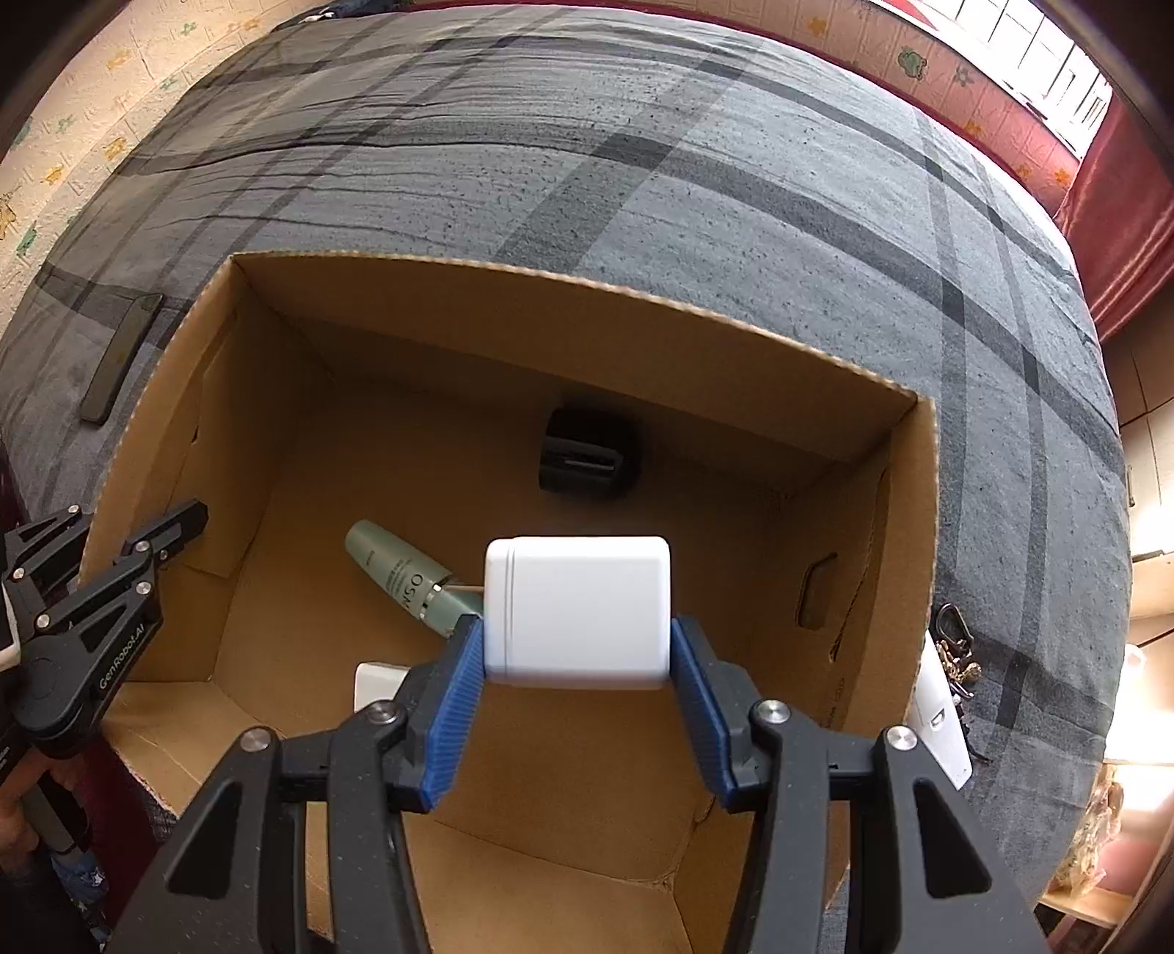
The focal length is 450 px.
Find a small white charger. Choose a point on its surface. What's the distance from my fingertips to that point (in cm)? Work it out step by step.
Where the fingertips would meet: at (583, 633), depth ≈ 12.9 cm
Small white charger: at (577, 610), depth ≈ 11.4 cm
Ahead = object depth - fingertip depth = 11.4 - 12.9 = -1.5 cm
Right of the fingertips ≈ -0.2 cm
Down from the fingertips ≈ -1.0 cm
Distance = √(ahead² + right² + down²) = √((-1.5)² + (-0.2)² + (-1.0)²) = 1.8 cm
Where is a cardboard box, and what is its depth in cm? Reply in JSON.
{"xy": [320, 392], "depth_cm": 23.8}
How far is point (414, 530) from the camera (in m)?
0.22
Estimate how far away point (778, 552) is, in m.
0.20
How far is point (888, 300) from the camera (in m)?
0.26
